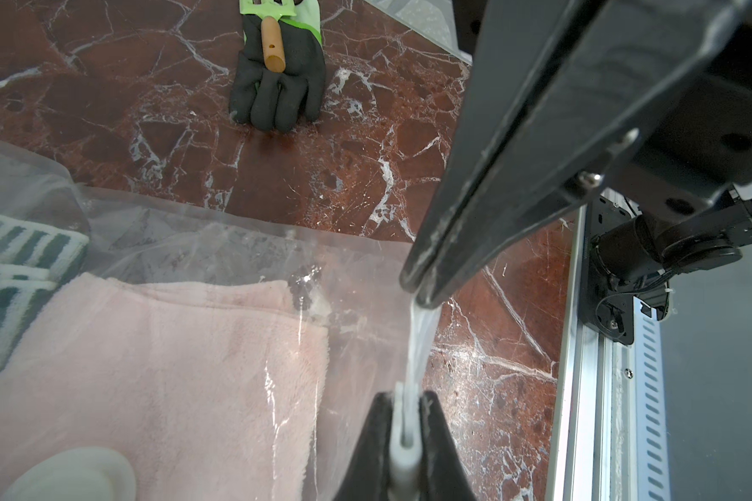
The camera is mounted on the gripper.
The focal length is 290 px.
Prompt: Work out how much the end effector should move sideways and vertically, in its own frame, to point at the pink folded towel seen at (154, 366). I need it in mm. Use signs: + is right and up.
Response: [-160, -58]

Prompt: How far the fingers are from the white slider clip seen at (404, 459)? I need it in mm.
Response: 28

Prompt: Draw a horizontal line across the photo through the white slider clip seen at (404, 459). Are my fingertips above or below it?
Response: above

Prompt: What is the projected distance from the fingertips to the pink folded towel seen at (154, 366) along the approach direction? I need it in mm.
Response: 66

